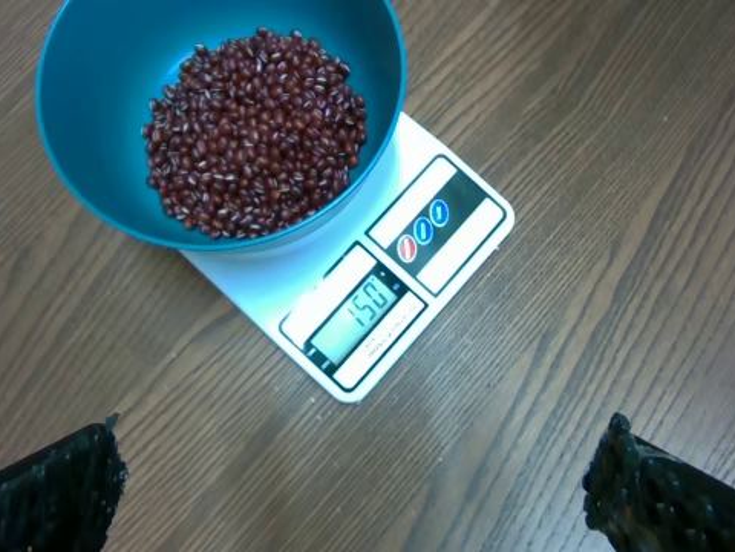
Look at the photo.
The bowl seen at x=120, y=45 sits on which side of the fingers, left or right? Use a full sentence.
Measured against the claw, the bowl seen at x=120, y=45 lies left.
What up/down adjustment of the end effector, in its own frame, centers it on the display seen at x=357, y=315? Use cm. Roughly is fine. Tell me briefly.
It's 7 centimetres down.
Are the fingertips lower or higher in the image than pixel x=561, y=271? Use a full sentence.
In the image, the fingertips appear lower than pixel x=561, y=271.
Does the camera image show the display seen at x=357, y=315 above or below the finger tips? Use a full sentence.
In the camera image, the display seen at x=357, y=315 is above the finger tips.
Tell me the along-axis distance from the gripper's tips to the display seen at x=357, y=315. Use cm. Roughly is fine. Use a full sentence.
The display seen at x=357, y=315 lies ahead of the gripper tips, along the gripper axis, by 17 centimetres.
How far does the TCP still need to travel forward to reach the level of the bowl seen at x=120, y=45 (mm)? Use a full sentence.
The forward distance from the fingertips along the approach axis to the bowl seen at x=120, y=45 is 215 millimetres.
